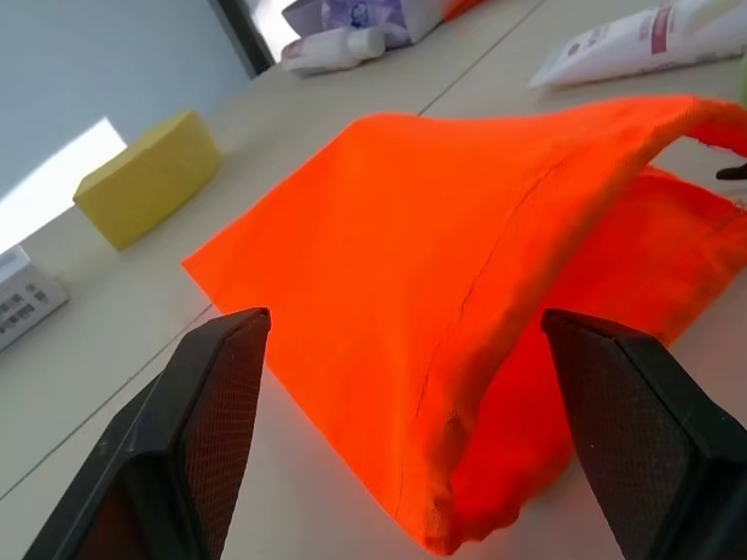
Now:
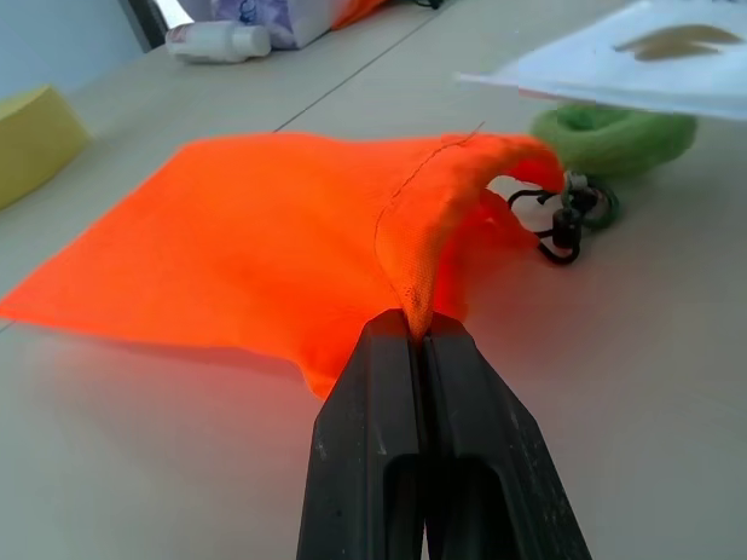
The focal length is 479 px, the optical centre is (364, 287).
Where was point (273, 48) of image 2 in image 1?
[387, 48]
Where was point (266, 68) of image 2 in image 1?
[382, 68]
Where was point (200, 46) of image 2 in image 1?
[315, 57]
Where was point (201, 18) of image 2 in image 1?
[312, 31]
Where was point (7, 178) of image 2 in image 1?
[161, 197]
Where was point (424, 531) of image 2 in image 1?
on the gripper
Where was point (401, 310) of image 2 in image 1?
on the gripper
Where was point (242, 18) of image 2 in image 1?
[354, 24]
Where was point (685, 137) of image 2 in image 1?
out of view
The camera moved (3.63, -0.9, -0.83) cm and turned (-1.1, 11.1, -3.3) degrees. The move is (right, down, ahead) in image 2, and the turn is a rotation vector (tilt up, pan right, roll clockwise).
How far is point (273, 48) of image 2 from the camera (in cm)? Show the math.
In image 1: (387, 48)
Lens distortion: small
With the camera's turn undone = (387, 48) rotated by (1.1, -11.1, 3.3) degrees = (308, 34)
Shift in x = 308 - 273 = 35 px
Pixels from centre = 308 - 364 = -56 px
Depth = (focal length * move right - pixels from centre * move ahead) / shift = (479 * 3.63 - (-56) * (-0.83)) / 35 = (1738.77 - 46.48) / 35 = 1692.29 / 35 = 48.4 cm
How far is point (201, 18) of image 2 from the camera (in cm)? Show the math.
In image 1: (312, 31)
Lens distortion: small
With the camera's turn undone = (312, 31) rotated by (1.1, -11.1, 3.3) degrees = (230, 3)
Shift in x = 230 - 201 = 29 px
Pixels from centre = 230 - 364 = -134 px
Depth = (focal length * move right - pixels from centre * move ahead) / shift = (479 * 3.63 - (-134) * (-0.83)) / 29 = (1738.77 - 111.22) / 29 = 1627.55 / 29 = 56.1 cm
